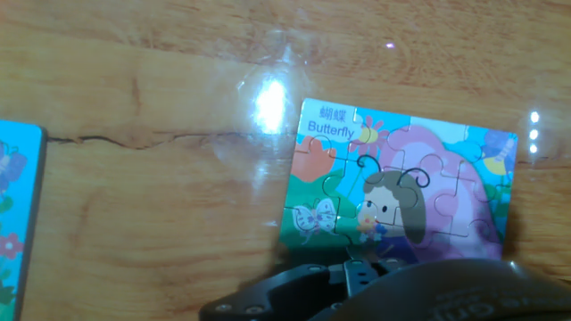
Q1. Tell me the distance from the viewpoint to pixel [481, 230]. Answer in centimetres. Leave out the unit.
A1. 21.4

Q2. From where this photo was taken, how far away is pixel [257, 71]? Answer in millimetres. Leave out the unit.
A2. 219

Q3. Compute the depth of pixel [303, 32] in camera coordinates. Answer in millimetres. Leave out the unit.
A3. 221

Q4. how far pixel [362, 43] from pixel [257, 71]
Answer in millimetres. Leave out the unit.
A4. 60

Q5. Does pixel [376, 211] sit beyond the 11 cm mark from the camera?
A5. yes

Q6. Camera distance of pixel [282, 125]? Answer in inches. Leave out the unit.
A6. 8.6

